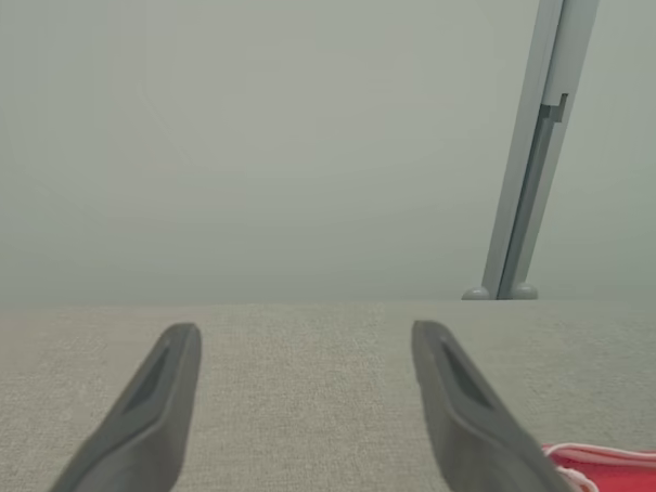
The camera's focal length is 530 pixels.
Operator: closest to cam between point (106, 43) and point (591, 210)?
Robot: point (106, 43)
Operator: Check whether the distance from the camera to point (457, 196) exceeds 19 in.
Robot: yes
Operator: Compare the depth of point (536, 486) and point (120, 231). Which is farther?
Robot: point (120, 231)
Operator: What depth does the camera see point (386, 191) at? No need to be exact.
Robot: 25 in
